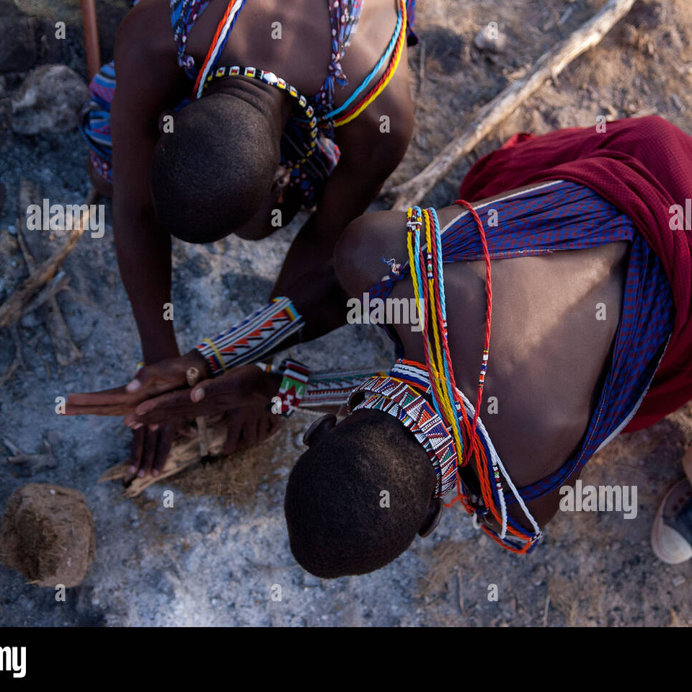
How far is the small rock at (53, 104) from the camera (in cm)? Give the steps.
Edge pixels: (11, 99), (86, 99)
Real size ≈ 31.5 cm
Apparent size = 86 - 11 = 75 px
Focal length ≈ 630 px
Depth = focal length × real size / apparent size = 630 × 31.5 / 75 = 264.6 cm
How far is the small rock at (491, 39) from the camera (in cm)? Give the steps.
Edge pixels: (473, 39), (506, 39)
Real size ≈ 15.7 cm
Apparent size = 506 - 473 = 33 px
Depth = focal length × real size / apparent size = 630 × 15.7 / 33 = 299.7 cm
